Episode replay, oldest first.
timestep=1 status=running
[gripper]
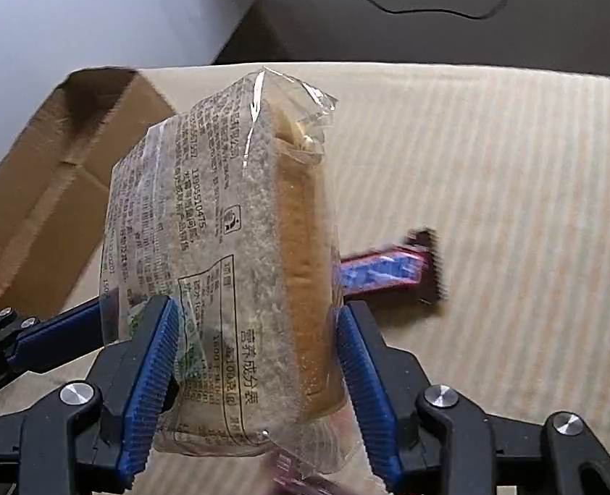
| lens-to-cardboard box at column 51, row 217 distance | 0.303 m |
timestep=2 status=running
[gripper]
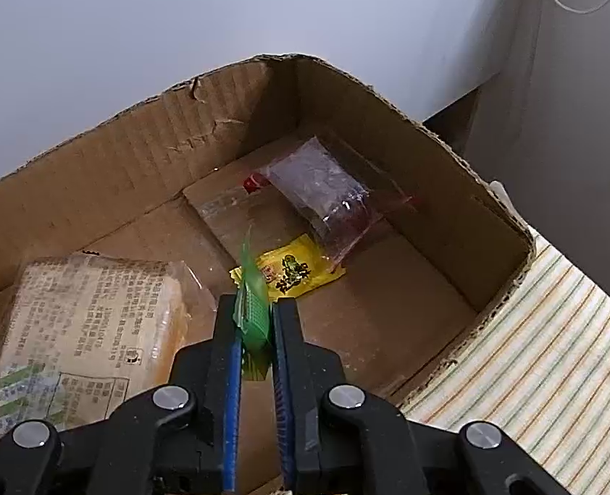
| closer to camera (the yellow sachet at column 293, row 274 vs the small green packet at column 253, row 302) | the small green packet |
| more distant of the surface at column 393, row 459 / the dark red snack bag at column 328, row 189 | the dark red snack bag at column 328, row 189 |
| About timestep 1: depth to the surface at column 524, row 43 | 0.545 m |
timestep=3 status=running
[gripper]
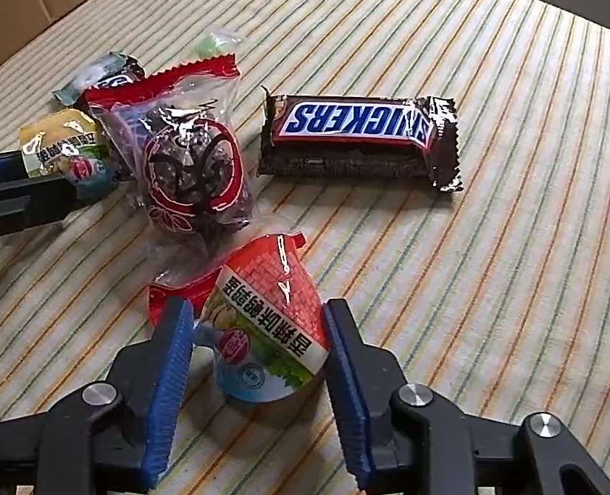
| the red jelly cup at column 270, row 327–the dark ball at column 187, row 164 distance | 0.056 m |
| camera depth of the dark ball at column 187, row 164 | 0.131 m |
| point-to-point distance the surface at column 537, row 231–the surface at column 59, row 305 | 0.175 m |
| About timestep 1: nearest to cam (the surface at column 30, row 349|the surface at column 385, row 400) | the surface at column 385, row 400 |
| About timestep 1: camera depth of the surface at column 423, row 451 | 0.070 m |
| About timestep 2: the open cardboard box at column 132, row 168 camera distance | 0.214 m |
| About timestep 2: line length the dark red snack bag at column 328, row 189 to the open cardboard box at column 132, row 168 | 0.101 m |
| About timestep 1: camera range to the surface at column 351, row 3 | 0.601 m |
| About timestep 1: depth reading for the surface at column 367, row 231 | 0.263 m |
